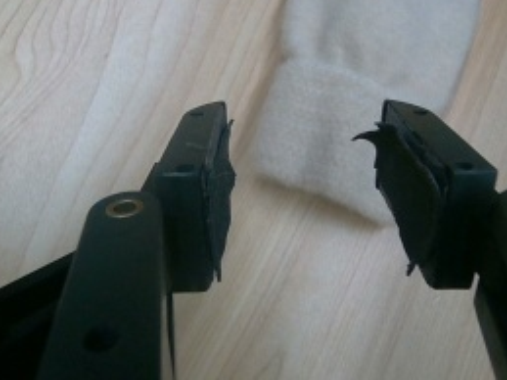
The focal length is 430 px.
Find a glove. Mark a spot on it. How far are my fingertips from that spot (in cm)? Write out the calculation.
Where the fingertips would meet: at (294, 126), depth ≈ 10.8 cm
Glove: at (370, 28), depth ≈ 18.4 cm
Ahead = object depth - fingertip depth = 18.4 - 10.8 = 7.6 cm
Right of the fingertips ≈ 3.6 cm
Down from the fingertips ≈ -4.6 cm
Total distance = √(ahead² + right² + down²) = √(7.6² + 3.6² + (-4.6)²) = 9.6 cm
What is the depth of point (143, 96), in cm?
18.7
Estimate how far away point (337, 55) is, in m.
0.181
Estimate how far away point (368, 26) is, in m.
0.184
